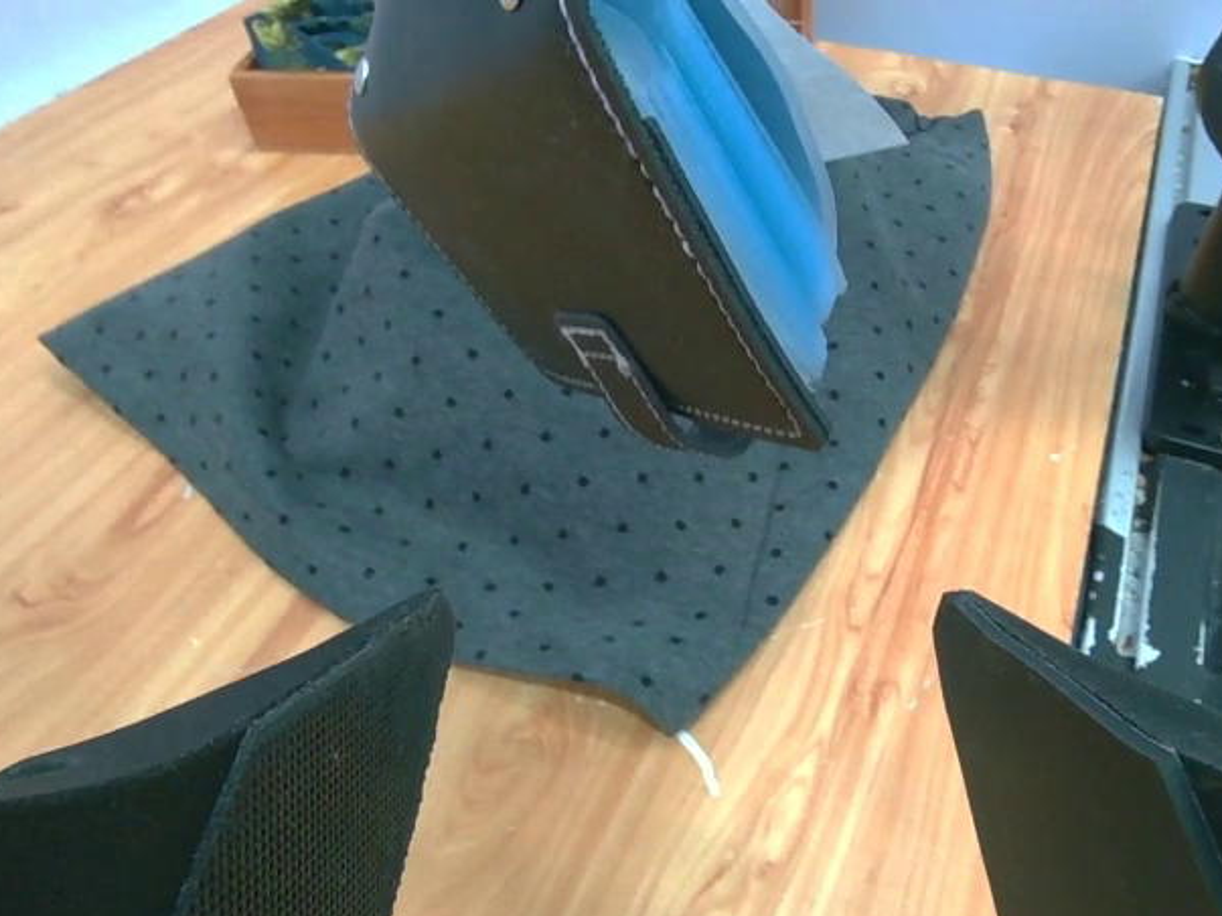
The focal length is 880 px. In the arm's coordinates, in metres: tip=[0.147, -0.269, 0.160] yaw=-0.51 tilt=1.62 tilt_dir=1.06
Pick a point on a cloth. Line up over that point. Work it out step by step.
Cloth: at (304, 359)
Spot straight below the gripper: (715, 900)
Error right in the image ≈ -0.191 m
Error up in the image ≈ 0.229 m
Image right, in the arm's axes = (cos(yaw), sin(yaw)) = (cos(-0.51), sin(-0.51)) = (0.873, -0.488)
Image up, in the arm's axes = (-sin(yaw), cos(yaw)) = (0.488, 0.873)
Move = error right × image right + error up × image up = -0.191 × (0.873, -0.488) + 0.229 × (0.488, 0.873) = (-0.055, 0.293) m
Goal = tip + move = (0.147, -0.269) + (-0.055, 0.293) = (0.092, 0.024) m
Length of the move = √((-0.055)² + 0.293²) = 0.298 m
Lined up to begin with (within 0.02 m)? 0.298 ≥ 0.02, so no
